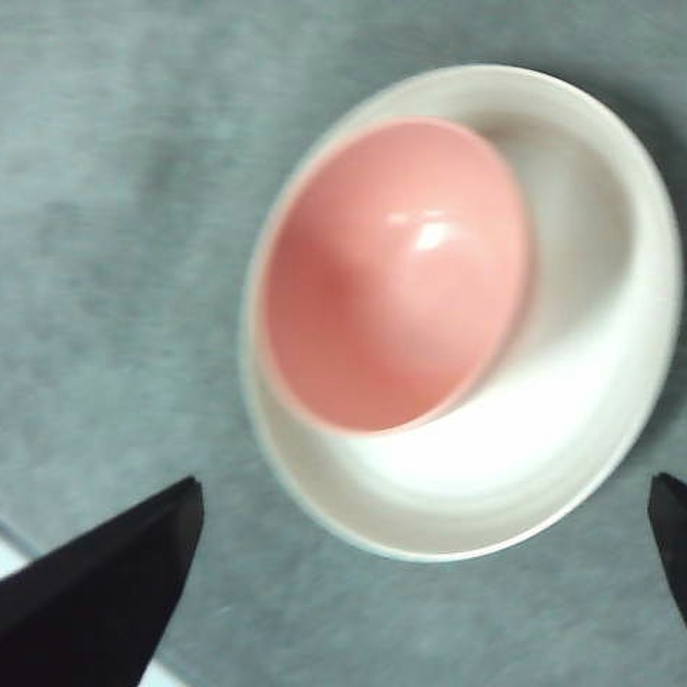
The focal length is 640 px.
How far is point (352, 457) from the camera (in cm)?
29.7
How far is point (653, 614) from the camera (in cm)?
22.8
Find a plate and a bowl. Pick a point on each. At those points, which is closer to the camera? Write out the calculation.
Plate: pixel (608, 329), depth ≈ 24.7 cm
Bowl: pixel (394, 274), depth ≈ 29.6 cm
Comparison: 24.7 < 29.6
Answer: plate
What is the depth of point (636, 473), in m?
0.239
